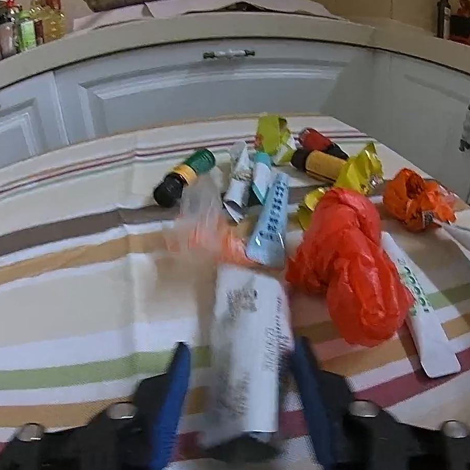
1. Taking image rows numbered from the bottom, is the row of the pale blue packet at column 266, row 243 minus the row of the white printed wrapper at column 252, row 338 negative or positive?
Positive.
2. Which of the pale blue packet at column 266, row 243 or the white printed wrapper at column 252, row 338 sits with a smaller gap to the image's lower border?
The white printed wrapper.
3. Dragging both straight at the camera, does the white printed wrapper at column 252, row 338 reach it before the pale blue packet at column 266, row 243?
Yes.
